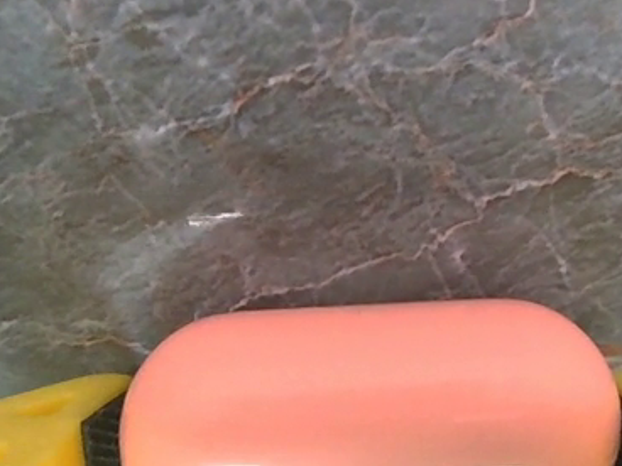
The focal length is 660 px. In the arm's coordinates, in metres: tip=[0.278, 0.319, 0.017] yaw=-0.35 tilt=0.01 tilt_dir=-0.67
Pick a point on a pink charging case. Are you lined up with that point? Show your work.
Pink charging case: pixel (369, 404)
Where the gripper would land: (364, 401)
Offset right in the image ≈ 0.000 m
Offset up in the image ≈ 0.016 m
Image right, in the arm's axes = (cos(yaw), sin(yaw)) = (cos(-0.35), sin(-0.35)) = (0.939, -0.343)
Image up, in the arm's axes = (-sin(yaw), cos(yaw)) = (0.343, 0.939)
Move = offset right · image right + offset up · image up = 0.000 · (0.939, -0.343) + 0.016 · (0.343, 0.939) = (0.005, 0.015) m
Target = tip + move = (0.278, 0.319) + (0.005, 0.015) = (0.283, 0.334) m
Distance to move = √(0.005² + 0.015²) = 0.016 m
Lined up (within 0.02 m)? 0.016 < 0.02, so yes
